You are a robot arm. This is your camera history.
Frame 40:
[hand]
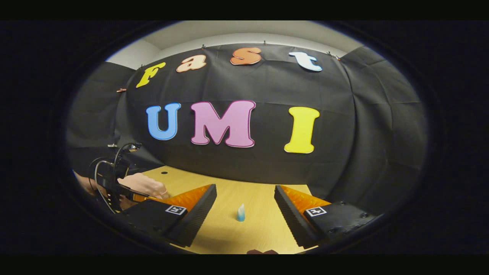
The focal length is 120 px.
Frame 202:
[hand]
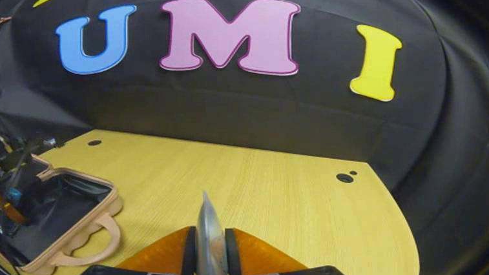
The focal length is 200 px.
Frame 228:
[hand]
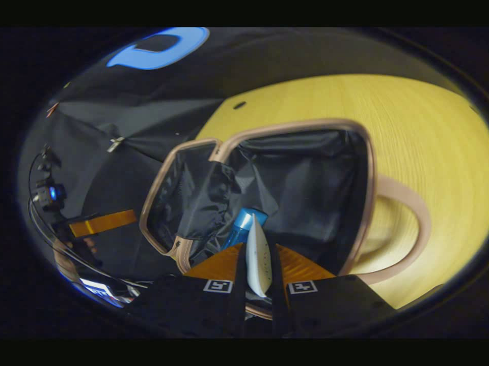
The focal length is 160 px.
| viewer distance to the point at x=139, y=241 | 725 millimeters |
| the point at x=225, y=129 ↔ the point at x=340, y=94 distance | 343 millimeters |
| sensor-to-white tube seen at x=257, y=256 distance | 100 millimeters |
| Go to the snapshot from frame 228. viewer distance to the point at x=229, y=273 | 81 millimeters |
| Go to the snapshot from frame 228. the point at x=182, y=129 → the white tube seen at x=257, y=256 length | 574 millimeters |
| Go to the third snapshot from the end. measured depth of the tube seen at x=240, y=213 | 366 millimeters |
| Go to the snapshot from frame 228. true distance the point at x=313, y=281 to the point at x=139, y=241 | 1033 millimeters |
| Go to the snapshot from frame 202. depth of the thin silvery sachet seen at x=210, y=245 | 95 millimeters |
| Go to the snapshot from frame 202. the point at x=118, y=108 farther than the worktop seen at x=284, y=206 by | 191 millimeters |
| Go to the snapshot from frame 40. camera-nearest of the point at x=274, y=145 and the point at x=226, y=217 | the point at x=226, y=217 |
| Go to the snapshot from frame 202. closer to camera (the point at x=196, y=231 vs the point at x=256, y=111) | the point at x=196, y=231 |
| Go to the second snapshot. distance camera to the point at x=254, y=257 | 88 millimeters |
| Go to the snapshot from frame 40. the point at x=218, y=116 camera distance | 593 millimeters |
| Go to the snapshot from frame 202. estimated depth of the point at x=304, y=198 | 448 millimeters |
